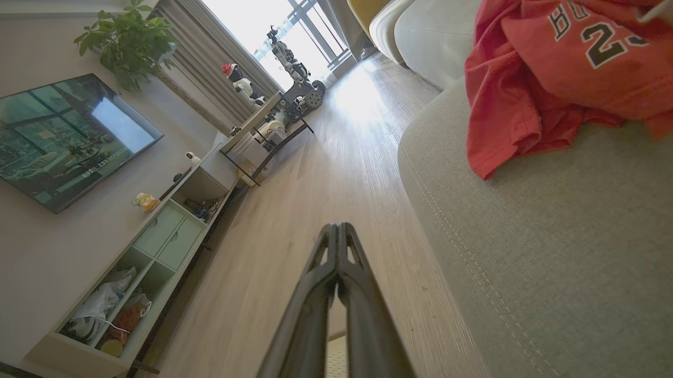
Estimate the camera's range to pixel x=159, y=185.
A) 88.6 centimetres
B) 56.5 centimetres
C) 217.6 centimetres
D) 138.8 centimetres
C)
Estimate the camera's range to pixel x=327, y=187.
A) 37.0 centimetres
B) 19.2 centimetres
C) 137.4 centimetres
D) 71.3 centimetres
C)
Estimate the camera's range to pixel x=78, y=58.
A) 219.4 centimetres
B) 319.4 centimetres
A)
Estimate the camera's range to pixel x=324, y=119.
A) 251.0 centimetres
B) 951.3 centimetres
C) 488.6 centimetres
A)
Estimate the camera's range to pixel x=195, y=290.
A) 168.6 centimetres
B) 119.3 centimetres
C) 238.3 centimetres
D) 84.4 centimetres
A)
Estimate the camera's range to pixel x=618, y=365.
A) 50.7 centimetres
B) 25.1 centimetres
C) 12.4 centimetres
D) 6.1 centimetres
C)
